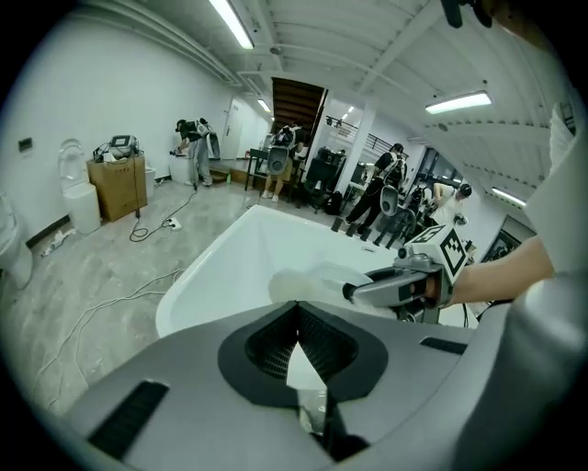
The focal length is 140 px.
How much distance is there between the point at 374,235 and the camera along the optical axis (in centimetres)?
263.7

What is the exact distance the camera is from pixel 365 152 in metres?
6.819

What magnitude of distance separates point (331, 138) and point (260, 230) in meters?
4.521

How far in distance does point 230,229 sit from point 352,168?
3045 mm

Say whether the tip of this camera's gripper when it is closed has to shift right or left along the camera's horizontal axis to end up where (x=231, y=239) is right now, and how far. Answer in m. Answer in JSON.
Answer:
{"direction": "left", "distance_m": 0.238}

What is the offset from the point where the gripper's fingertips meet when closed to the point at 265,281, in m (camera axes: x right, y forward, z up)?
(-0.177, 0.643, -0.210)

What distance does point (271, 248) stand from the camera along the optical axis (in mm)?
796

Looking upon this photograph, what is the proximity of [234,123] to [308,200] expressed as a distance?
352.2 cm

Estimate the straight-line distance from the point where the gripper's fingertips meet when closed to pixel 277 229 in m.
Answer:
0.671

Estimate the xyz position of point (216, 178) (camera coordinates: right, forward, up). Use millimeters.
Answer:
(-1660, 2582, 1214)

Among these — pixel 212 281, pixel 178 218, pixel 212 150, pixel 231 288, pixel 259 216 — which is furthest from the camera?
pixel 212 150

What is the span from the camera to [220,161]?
3.595 m

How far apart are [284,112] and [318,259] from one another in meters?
4.221

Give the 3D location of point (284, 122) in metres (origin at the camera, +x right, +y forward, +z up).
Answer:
(-0.314, 3.404, 3.299)

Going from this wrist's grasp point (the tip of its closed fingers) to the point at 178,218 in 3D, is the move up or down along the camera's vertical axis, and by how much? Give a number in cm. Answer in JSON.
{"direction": "up", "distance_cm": 24.5}

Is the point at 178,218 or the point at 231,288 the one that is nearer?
the point at 231,288

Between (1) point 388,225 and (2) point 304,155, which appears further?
(2) point 304,155

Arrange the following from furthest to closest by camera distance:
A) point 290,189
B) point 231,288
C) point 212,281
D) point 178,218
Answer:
1. point 290,189
2. point 178,218
3. point 231,288
4. point 212,281

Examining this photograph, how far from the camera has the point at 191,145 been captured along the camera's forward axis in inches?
71.55

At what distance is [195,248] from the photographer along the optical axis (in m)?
1.052

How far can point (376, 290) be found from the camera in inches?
5.56

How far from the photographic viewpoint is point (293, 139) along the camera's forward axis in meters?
1.949

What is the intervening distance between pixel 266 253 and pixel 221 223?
3.331ft

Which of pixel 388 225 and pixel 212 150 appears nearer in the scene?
pixel 388 225

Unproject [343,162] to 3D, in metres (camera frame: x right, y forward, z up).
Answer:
(1.190, 3.111, 1.814)

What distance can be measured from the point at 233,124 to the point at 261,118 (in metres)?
1.793

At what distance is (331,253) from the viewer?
0.806 meters
